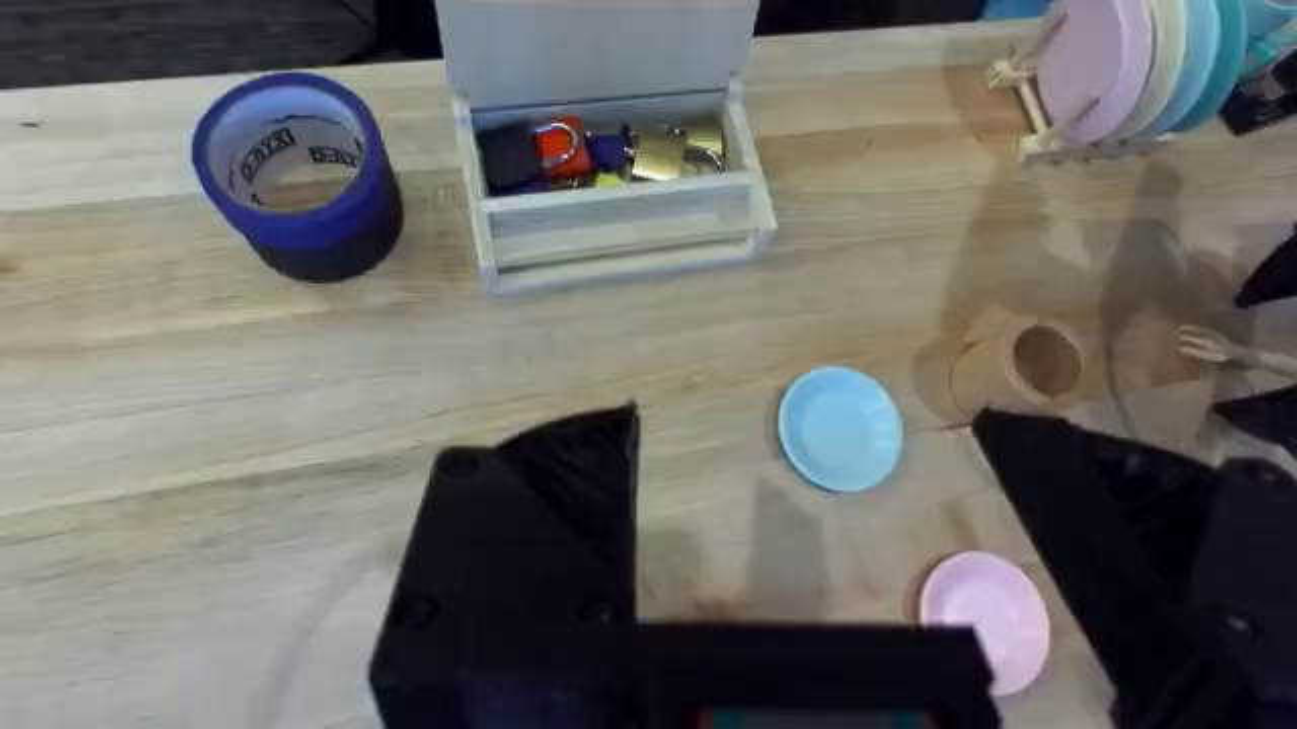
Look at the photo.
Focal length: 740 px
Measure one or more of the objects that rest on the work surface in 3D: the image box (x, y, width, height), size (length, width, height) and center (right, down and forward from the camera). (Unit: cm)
- blue tape roll: [190, 73, 213, 211], [9.9, 9.2, 7.4], [-19.6, -10.1, 42.7] cm
- wooden cup: [950, 320, 134, 99], [6.4, 5.3, 5.7], [22.7, 0.7, 46.4] cm

